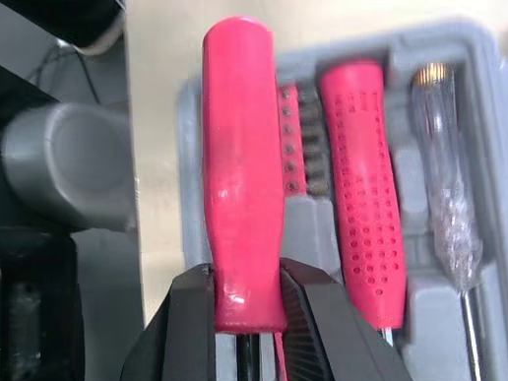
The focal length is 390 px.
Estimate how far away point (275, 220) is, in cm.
9.0
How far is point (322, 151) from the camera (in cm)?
15.8
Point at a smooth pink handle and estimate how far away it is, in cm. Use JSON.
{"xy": [244, 197], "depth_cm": 8.9}
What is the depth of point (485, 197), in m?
0.134
